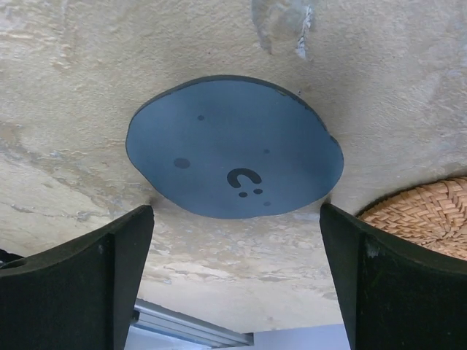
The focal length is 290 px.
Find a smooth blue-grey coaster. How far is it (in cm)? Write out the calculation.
Pixel: (232, 147)
Edges: (126, 147), (339, 147)
Apparent size = 339 - 126 = 213 px
True size: about 8.5 cm
Distance = focal length * true size / apparent size = 290 * 8.5 / 213 = 11.6 cm
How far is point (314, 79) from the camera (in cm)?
9.0
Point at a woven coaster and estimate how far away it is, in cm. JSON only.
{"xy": [427, 215], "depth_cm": 14.1}
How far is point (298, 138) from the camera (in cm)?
10.8
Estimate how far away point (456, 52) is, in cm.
8.2
